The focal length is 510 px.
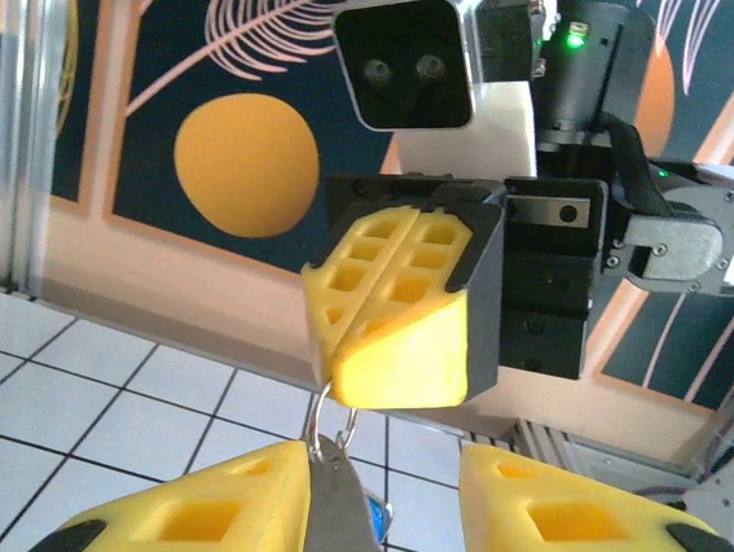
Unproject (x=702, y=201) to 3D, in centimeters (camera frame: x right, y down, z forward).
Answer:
(15.9, -3.5, 23.8)

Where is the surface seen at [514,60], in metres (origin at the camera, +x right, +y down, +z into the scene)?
(0.045, -0.065, 0.154)

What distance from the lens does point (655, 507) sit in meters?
0.07

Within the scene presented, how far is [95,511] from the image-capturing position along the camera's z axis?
6.8 cm

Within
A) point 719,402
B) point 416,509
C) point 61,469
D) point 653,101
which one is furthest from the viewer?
point 719,402

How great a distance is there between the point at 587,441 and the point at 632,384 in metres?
0.11

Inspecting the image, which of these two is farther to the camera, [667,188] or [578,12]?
[667,188]

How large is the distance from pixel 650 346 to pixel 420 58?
688 mm

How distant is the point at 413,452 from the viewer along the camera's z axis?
0.61m

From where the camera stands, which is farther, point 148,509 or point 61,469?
point 61,469

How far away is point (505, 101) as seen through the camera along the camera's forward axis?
0.556ft

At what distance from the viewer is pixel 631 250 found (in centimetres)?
23.5

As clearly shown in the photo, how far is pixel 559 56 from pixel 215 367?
1.754 feet

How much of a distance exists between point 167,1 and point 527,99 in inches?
21.09

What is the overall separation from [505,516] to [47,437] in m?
0.52

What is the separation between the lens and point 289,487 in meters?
0.08

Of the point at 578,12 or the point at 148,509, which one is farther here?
the point at 578,12

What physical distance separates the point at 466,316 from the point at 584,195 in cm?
7.1

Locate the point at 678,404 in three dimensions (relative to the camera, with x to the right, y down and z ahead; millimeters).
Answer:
(459, 190, 737)

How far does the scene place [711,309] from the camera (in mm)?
679

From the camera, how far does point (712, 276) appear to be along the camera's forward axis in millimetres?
246

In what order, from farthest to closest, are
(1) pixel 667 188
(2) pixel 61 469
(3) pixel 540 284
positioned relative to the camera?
(2) pixel 61 469, (1) pixel 667 188, (3) pixel 540 284

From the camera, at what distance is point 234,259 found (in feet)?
2.23
